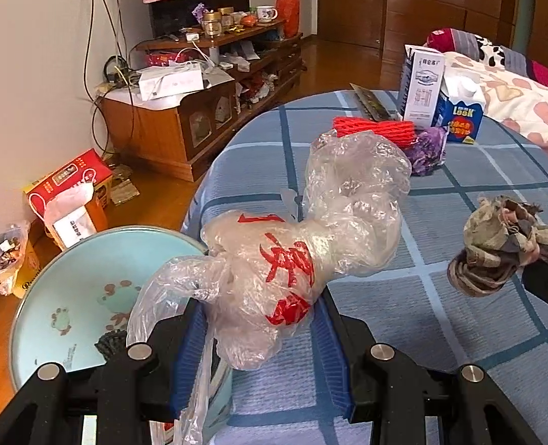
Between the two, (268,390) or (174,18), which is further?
(174,18)

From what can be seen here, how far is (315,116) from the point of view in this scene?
452mm

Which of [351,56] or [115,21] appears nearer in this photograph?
[115,21]

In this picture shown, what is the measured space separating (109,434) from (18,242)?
1.156 m

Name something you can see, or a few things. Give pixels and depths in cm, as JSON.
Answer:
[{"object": "red box", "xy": [66, 186], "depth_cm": 95.2}, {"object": "light blue basin", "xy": [66, 298], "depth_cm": 27.9}]

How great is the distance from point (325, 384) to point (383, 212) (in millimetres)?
129

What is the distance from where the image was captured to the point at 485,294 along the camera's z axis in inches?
5.21

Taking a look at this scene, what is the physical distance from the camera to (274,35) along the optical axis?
5.642 feet

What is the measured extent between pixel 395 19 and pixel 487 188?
326.5cm

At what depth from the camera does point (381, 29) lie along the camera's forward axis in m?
3.032

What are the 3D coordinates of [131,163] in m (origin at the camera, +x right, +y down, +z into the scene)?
(-0.693, -0.287, 1.404)

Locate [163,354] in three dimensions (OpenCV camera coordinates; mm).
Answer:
(-30, 36, 76)

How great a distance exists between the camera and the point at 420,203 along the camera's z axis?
321 mm

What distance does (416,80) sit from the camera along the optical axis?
39.0 centimetres

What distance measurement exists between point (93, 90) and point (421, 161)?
1.382 meters

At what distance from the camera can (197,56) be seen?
1.239 meters

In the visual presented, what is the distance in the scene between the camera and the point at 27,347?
21.2cm
